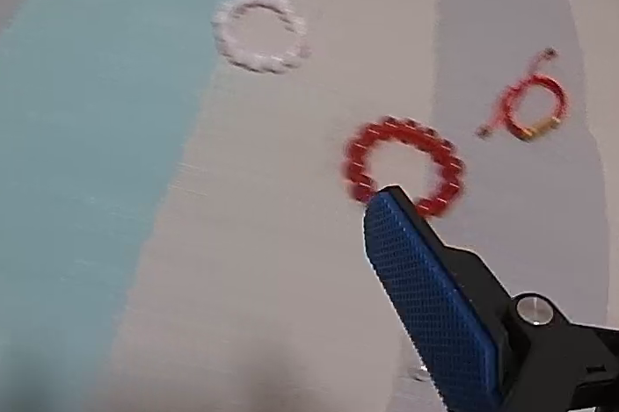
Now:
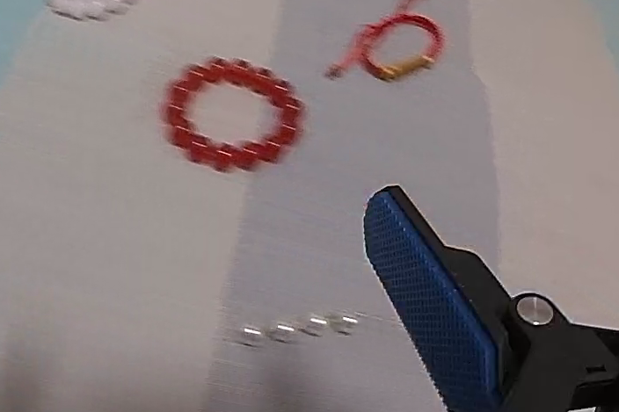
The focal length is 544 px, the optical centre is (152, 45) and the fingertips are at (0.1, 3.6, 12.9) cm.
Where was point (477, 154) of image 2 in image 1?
[593, 208]
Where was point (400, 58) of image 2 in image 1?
[535, 119]
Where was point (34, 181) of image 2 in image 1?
[232, 234]
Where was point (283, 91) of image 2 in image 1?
[446, 150]
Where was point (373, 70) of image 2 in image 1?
[514, 131]
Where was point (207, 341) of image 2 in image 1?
[389, 378]
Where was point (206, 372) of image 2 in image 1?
[385, 406]
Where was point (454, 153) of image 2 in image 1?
[576, 207]
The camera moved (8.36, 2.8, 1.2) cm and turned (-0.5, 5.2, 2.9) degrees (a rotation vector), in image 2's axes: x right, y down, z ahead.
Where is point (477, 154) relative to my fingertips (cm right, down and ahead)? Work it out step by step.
Match in image 1: (593, 208)
Lens distortion: too large to triangulate
Depth ≈ 28.0 cm
Right of the camera ≈ 19.6 cm
Down from the camera ≈ 6.5 cm
From the fingertips = (right, down, depth) - fingertips = (19.6, 6.5, 28.0) - (0.1, 3.6, 12.9) = (19.5, 2.9, 15.1) cm
Is that point where the fingertips would close? no
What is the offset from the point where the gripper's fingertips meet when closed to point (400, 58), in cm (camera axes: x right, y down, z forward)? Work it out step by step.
Match in image 1: (535, 119)
Lens distortion: too large to triangulate
Depth ≈ 32.8 cm
Right of the camera ≈ 16.1 cm
Down from the camera ≈ 0.8 cm
From the fingertips = (right, down, depth) - fingertips = (16.1, 0.8, 32.8) - (0.1, 3.6, 12.9) = (16.0, -2.8, 19.9) cm
Is that point where the fingertips would close? no
